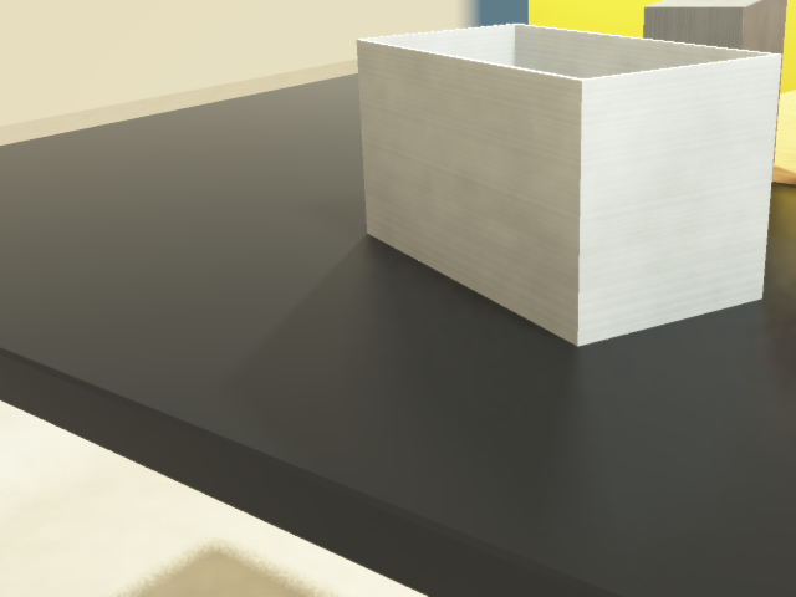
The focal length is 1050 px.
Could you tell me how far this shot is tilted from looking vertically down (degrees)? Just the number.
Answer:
70
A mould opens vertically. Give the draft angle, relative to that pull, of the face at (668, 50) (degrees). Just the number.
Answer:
0
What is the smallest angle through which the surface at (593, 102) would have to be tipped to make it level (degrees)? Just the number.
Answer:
90
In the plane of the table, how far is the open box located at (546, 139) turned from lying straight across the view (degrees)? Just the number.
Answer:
63
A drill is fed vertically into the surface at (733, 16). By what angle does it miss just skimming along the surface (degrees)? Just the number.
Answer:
0
